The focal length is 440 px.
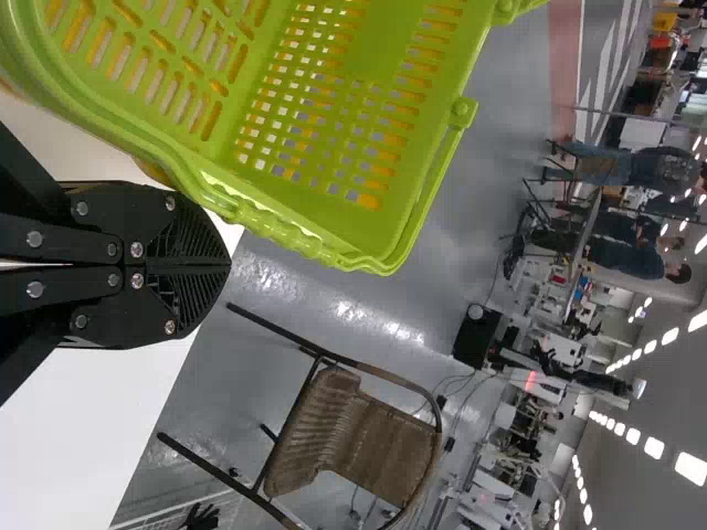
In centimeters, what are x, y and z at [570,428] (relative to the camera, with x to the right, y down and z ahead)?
(352.2, 277.5, 717.5)

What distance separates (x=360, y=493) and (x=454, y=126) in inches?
143.02

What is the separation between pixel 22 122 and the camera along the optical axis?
0.951 feet

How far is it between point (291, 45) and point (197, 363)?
4.293ft

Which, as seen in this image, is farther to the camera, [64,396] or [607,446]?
[607,446]

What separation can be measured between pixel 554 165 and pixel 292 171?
17.678ft

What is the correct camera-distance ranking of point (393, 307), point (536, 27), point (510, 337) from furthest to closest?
point (510, 337) > point (536, 27) > point (393, 307)

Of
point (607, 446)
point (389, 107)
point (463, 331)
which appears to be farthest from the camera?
point (607, 446)

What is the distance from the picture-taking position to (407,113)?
0.329 m

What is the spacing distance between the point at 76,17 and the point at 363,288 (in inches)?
81.94

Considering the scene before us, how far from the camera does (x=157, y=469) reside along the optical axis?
4.822 ft

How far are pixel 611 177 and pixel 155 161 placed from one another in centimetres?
535.2

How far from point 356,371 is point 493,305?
3.042 meters

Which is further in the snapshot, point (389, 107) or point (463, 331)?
point (463, 331)

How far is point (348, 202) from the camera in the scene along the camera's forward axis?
0.332m

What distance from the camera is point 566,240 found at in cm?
493.2

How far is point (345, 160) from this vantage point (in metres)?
0.344

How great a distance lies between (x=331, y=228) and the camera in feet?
1.093

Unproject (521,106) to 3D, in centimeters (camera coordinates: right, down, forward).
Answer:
(138.2, -132.3, 366.2)

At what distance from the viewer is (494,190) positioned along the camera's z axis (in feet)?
12.211

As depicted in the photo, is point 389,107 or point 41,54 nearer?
point 41,54

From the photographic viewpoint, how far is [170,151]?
0.157 metres

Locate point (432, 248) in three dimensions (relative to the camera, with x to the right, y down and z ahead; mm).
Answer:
(502, -92, 2959)
